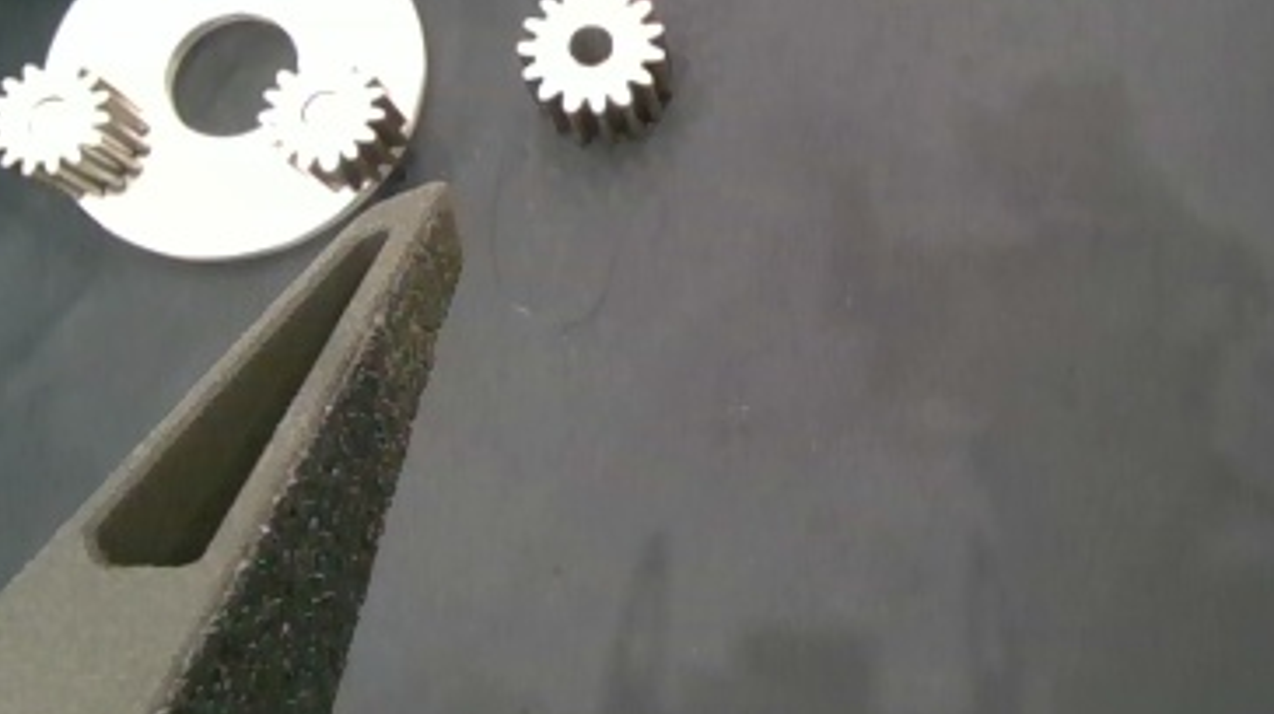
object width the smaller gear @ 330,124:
5 centimeters
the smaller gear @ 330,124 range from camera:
38 centimeters
